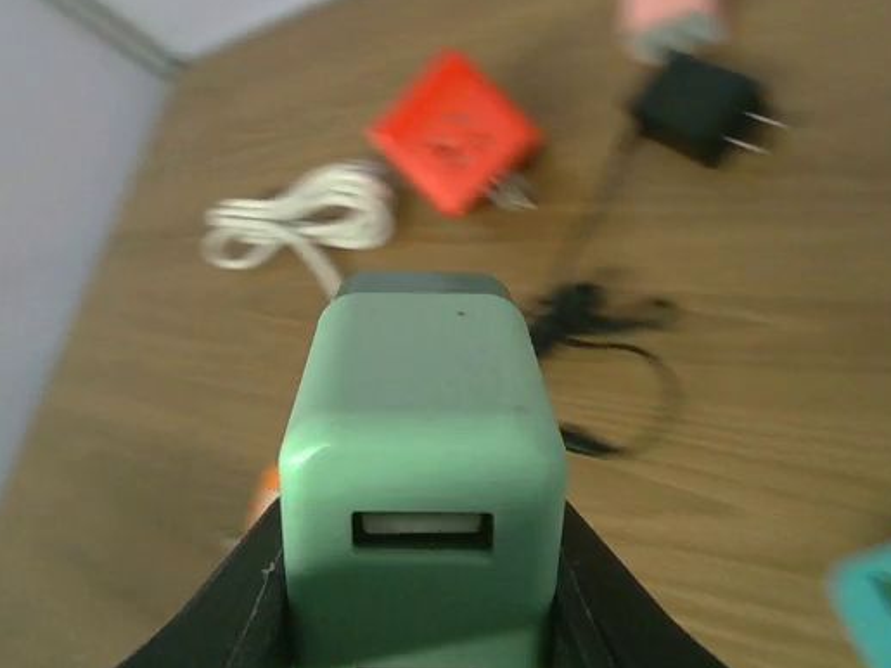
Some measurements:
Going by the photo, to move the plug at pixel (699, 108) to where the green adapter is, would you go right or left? Left.
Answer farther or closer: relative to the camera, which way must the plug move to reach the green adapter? Closer.
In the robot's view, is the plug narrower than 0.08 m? Yes.
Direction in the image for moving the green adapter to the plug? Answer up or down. Up.
